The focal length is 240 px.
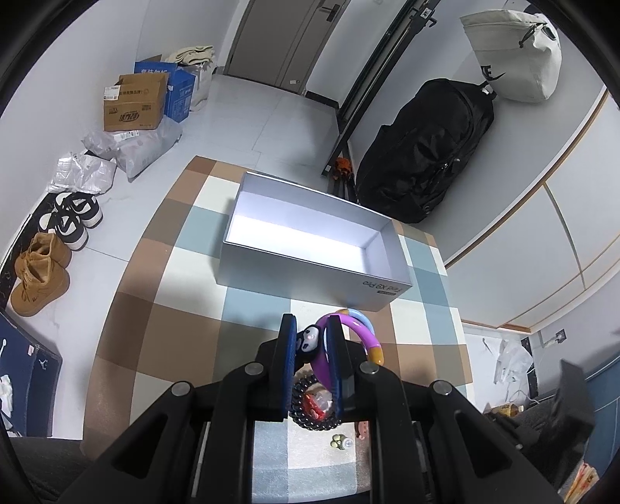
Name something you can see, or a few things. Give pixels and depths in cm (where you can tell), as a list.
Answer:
- purple plastic ring bracelet (367, 335)
- open grey cardboard box (310, 268): 19.0 cm
- checked mat (163, 310): 17.2 cm

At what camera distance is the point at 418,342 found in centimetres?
26.2

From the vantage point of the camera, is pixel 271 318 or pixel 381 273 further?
pixel 381 273

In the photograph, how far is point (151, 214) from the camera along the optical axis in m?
0.669

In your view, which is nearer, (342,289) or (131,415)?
(131,415)

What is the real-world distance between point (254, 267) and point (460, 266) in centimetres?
52.5

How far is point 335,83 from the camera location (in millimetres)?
1824

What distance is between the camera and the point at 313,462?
0.481 feet

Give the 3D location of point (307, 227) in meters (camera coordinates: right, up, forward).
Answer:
(-0.002, 0.044, 0.281)

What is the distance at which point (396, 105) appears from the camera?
85.4 cm

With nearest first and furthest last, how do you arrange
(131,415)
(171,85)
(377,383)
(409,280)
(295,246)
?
(377,383) → (131,415) → (409,280) → (295,246) → (171,85)

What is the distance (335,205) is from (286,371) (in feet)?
0.696

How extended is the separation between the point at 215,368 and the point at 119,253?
0.643m

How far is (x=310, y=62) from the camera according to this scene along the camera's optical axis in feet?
5.387

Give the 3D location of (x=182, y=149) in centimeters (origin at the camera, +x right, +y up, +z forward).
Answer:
(-58.3, 53.2, 89.6)

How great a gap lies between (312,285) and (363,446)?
6.32 inches

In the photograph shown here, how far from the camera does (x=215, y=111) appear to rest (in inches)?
46.75

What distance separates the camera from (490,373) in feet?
2.873
